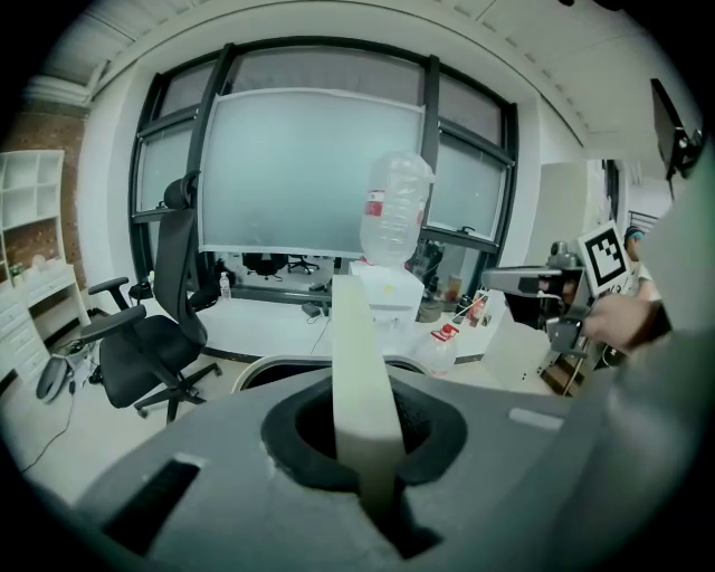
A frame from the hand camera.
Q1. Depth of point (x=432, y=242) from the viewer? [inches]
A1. 51.6 inches.

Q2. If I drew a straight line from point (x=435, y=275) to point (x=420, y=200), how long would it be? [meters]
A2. About 1.058 meters apart.

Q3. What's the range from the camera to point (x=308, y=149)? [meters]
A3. Approximately 0.949 meters.

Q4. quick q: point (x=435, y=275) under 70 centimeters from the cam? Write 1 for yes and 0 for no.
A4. 0

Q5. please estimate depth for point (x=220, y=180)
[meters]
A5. Close to 0.921 meters.

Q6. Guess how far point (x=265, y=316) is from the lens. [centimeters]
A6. That's 105.4 centimeters.

